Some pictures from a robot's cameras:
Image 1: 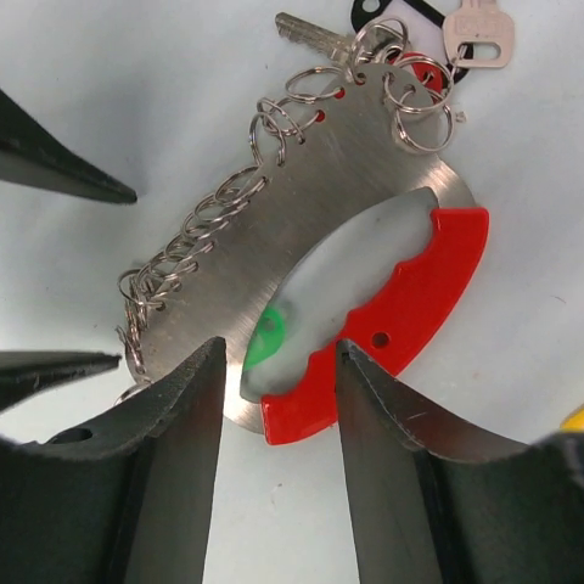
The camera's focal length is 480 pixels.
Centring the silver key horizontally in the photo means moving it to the left.
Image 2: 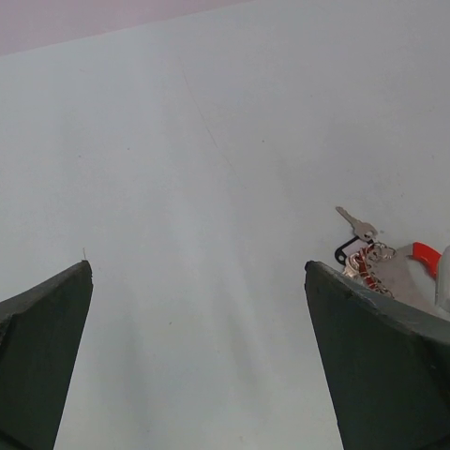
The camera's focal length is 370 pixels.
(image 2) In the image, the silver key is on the right.
